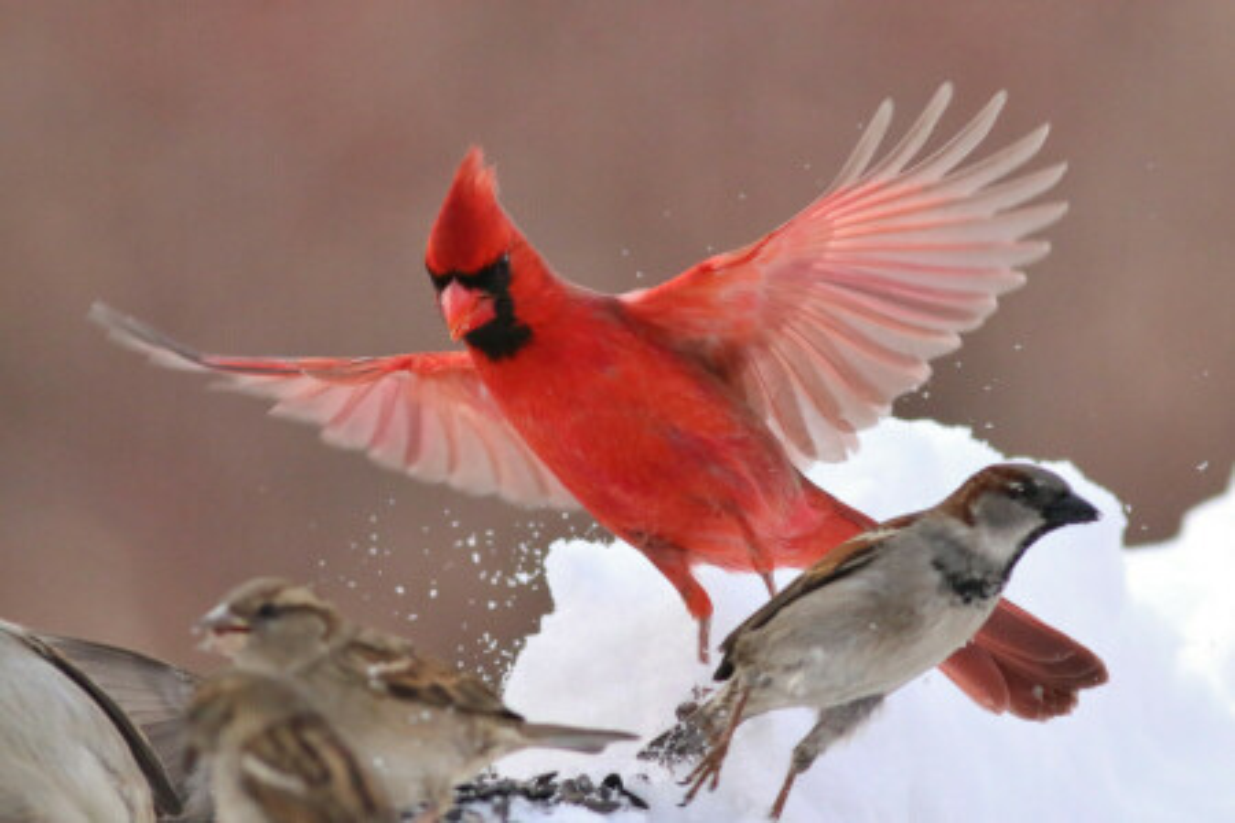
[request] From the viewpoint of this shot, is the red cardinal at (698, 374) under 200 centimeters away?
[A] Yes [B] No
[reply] [A]
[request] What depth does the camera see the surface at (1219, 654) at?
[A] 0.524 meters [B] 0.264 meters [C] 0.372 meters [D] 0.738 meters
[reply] [D]
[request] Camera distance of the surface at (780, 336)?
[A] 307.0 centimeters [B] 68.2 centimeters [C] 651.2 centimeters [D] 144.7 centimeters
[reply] [B]
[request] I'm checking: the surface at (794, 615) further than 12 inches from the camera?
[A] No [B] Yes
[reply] [B]
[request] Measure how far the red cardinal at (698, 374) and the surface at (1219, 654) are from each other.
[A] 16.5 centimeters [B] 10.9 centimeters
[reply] [A]
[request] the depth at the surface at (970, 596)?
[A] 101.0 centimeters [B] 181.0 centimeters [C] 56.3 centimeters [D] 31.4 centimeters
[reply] [C]
